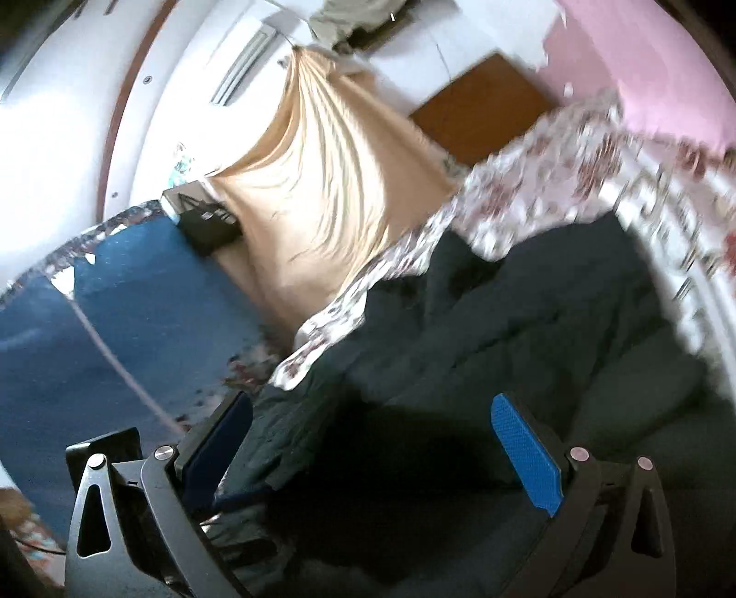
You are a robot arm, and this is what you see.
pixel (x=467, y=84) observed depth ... 43.0 inches
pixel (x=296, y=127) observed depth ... 56.8 inches
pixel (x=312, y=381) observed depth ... 18.2 inches
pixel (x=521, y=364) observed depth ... 6.5 inches
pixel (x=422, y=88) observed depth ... 48.3 inches
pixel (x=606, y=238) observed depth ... 6.9 inches
